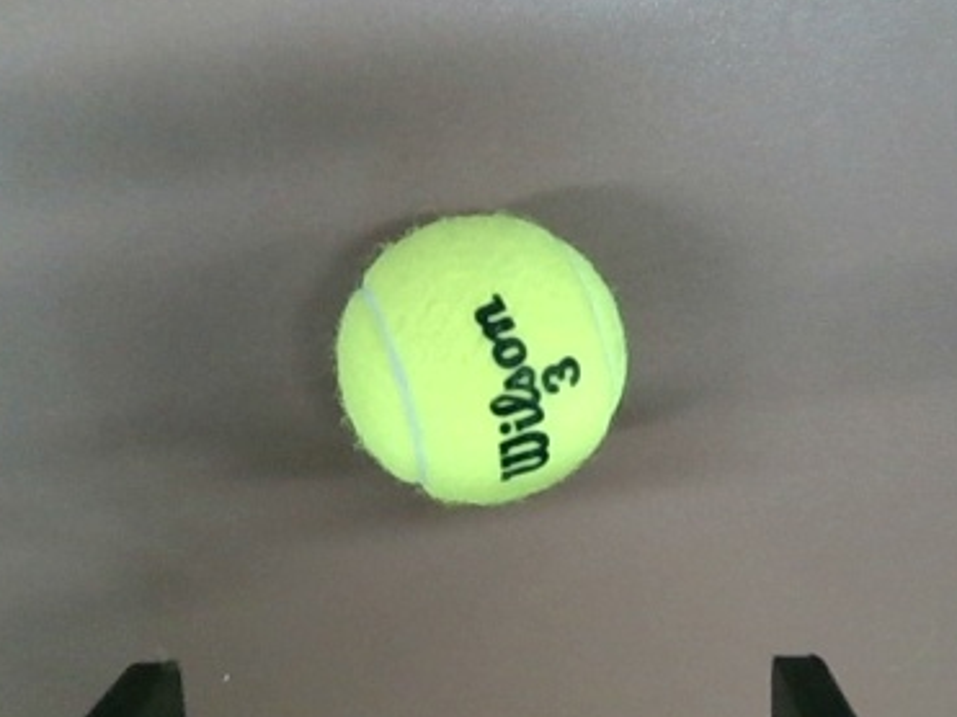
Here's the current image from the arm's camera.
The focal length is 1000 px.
Question: Is the yellow tennis ball at x=478, y=331 inside 4 cm of the manipulator's finger tips?
Answer: no

